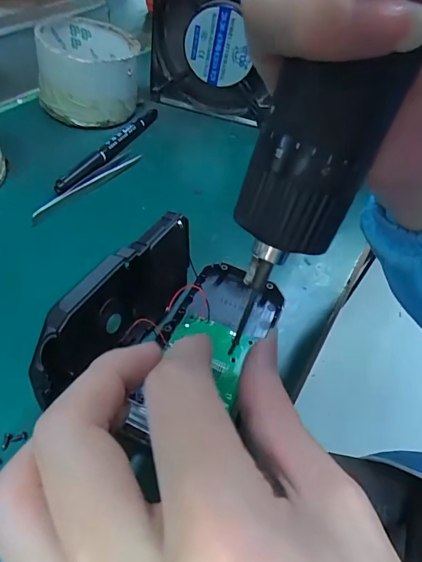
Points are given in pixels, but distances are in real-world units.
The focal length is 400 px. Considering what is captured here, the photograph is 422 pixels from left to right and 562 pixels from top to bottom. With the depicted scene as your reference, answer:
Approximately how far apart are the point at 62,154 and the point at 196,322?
18.3 cm

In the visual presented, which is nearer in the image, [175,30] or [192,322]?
[192,322]

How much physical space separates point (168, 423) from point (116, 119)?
309 millimetres

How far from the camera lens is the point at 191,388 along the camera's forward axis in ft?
0.348

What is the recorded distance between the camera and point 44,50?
0.304 m

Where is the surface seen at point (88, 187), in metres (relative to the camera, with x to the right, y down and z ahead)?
(-0.087, -0.066, 0.284)

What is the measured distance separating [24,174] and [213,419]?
0.253 meters

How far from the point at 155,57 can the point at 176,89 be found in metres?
0.032

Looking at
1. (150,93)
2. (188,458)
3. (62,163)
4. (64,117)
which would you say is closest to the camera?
(188,458)

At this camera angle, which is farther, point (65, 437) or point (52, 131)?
point (52, 131)

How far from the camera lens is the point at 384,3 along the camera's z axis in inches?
3.39

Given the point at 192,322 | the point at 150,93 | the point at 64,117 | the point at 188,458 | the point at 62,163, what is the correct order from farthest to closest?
the point at 150,93 → the point at 64,117 → the point at 62,163 → the point at 192,322 → the point at 188,458

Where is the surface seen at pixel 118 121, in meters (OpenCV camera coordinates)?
(-0.080, -0.138, 0.347)

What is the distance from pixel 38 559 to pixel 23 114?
1.122 ft

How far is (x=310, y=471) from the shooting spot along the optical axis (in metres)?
0.120

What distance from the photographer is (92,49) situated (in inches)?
14.26

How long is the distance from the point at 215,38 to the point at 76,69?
0.384 ft

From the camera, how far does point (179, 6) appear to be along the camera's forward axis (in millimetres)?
332

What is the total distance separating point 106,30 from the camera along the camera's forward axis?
0.347m

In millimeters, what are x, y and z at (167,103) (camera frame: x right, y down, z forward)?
(-41, -168, 381)

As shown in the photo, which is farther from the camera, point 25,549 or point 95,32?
point 95,32

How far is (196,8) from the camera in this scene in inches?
12.82

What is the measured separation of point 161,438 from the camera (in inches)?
3.78
